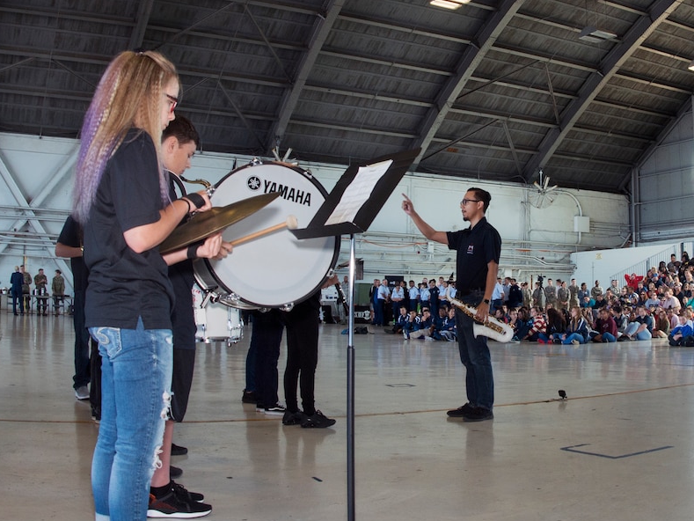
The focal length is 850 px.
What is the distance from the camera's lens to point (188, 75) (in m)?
26.3

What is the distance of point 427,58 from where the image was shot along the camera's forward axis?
27.7 meters

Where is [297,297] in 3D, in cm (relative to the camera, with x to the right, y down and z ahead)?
(-25, 20, 478)

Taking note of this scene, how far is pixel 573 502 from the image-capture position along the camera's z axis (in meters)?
3.51

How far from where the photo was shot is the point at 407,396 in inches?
308

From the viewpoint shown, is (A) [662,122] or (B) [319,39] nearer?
(B) [319,39]

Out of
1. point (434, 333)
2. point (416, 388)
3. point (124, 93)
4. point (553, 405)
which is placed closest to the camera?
point (124, 93)

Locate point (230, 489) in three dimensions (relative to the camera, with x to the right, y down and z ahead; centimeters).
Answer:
(-51, 105, 404)

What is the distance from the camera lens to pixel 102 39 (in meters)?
25.1

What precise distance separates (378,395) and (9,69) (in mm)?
22074

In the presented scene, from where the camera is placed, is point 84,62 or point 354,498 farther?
point 84,62

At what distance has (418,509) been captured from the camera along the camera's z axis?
3.52 m

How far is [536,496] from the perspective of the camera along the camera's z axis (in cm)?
364

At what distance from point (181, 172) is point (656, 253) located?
30313 millimetres

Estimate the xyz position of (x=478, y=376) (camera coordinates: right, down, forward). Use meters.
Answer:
(0.98, 0.84, 6.18)

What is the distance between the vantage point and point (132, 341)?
2.69 metres

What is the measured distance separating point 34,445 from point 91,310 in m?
2.80

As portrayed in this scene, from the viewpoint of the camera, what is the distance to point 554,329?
20.4m

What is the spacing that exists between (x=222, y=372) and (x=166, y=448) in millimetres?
6530

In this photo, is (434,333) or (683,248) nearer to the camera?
(434,333)

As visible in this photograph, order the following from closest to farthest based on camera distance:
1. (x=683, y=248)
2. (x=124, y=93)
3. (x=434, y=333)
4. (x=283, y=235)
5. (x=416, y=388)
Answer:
(x=124, y=93) < (x=283, y=235) < (x=416, y=388) < (x=434, y=333) < (x=683, y=248)

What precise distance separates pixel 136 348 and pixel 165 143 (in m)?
1.51

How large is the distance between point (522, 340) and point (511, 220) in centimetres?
1298
